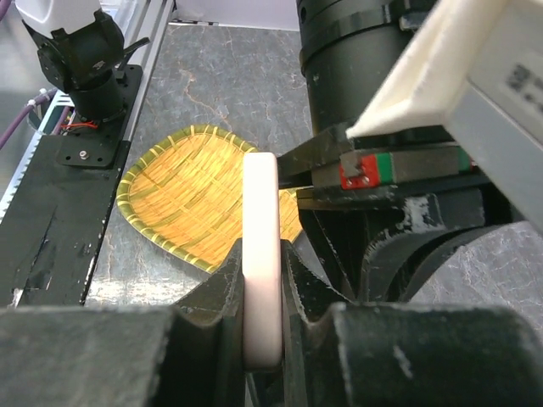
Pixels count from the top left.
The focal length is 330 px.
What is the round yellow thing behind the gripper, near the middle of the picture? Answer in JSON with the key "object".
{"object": "shallow woven basket"}
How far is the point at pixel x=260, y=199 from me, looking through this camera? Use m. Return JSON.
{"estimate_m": 0.110}
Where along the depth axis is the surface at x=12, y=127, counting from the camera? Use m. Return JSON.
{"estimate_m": 0.441}
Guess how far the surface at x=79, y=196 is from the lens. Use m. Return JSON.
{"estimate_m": 0.403}
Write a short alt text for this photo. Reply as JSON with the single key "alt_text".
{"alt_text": "View from a robot's wrist of a black gripper holding a thin pale pink object upright, with a round woven tray on a grey surface behind it and other black robot parts nearby."}
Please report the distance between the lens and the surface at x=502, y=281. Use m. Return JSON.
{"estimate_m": 0.386}
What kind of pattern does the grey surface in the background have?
Marble-like veins
